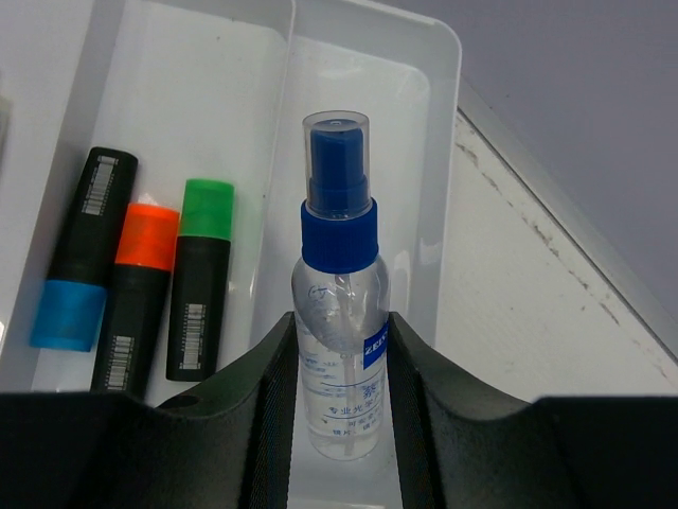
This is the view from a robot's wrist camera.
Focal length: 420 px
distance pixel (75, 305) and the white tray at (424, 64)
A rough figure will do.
25 centimetres
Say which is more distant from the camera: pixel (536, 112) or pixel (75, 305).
pixel (536, 112)
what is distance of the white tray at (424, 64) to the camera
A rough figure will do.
27 centimetres
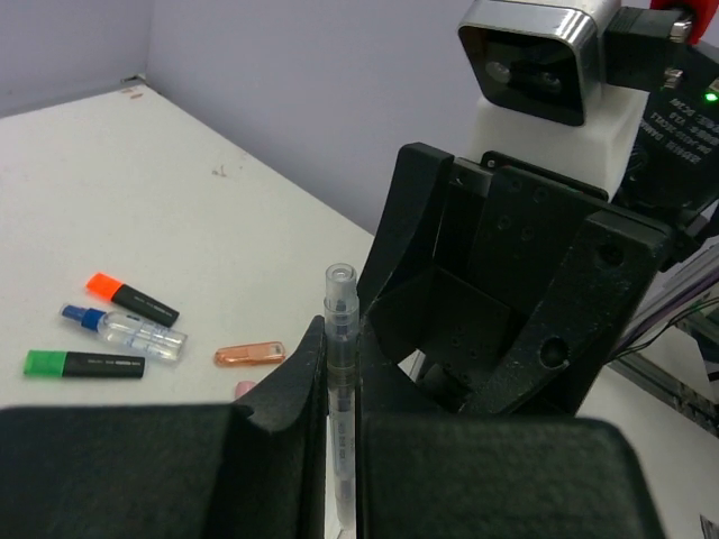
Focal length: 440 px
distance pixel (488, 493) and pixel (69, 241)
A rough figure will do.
64 centimetres
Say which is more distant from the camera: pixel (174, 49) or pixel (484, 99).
pixel (174, 49)
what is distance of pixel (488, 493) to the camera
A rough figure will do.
3 centimetres
